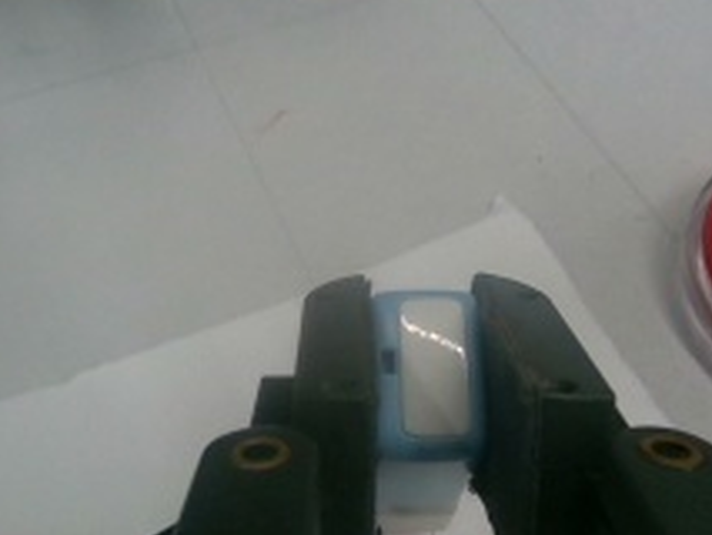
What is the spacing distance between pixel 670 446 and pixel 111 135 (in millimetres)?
180

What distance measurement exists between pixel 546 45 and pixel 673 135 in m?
0.050

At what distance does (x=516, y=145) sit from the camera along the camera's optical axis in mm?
207

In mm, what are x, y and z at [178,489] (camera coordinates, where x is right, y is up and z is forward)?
(-37, -47, 151)

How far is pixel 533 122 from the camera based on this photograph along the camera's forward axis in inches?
8.36

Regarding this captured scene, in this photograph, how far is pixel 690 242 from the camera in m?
0.177

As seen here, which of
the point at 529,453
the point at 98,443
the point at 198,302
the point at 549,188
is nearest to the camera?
the point at 529,453

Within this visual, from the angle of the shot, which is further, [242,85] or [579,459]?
[242,85]

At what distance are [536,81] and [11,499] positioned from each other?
0.590 ft

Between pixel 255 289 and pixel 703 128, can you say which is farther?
pixel 703 128

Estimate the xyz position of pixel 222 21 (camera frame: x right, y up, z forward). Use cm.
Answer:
(-4.3, 7.9, 23.6)

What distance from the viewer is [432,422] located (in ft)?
0.279

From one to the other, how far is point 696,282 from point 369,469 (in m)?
0.128

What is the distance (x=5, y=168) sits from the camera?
0.657 ft

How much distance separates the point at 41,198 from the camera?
19.4 centimetres

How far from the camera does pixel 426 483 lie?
0.304ft

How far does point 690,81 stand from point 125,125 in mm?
169

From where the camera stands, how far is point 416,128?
21.0cm

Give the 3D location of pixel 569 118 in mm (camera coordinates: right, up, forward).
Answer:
(62, 43, 213)

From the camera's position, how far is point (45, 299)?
177mm

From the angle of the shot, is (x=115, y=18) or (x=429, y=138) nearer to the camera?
(x=429, y=138)

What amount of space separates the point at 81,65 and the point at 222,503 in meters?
0.197

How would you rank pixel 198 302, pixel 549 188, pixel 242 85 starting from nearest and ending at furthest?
pixel 198 302
pixel 549 188
pixel 242 85
